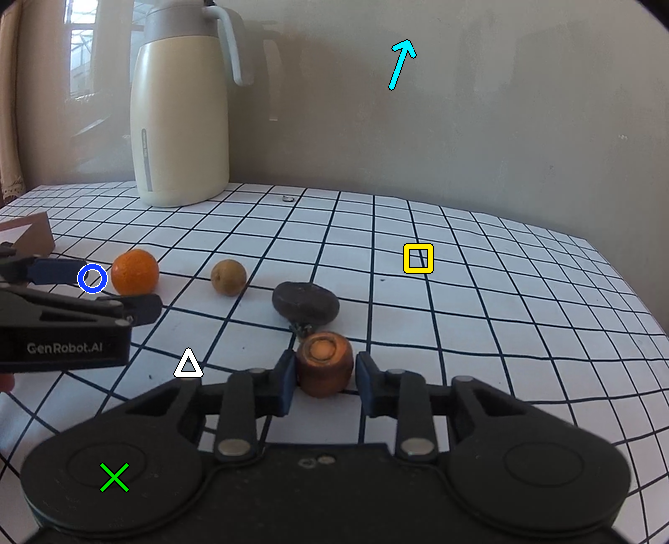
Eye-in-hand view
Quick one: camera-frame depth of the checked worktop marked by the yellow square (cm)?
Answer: About 29.2 centimeters.
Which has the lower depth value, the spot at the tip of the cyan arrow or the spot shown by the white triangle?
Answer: The spot shown by the white triangle.
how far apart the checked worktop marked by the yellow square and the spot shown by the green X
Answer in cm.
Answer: About 29.0 centimeters.
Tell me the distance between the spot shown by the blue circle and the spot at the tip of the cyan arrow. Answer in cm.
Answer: About 46.6 centimeters.
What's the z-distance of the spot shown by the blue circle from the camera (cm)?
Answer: About 22.7 centimeters.
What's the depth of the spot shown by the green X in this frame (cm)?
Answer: About 3.9 centimeters.
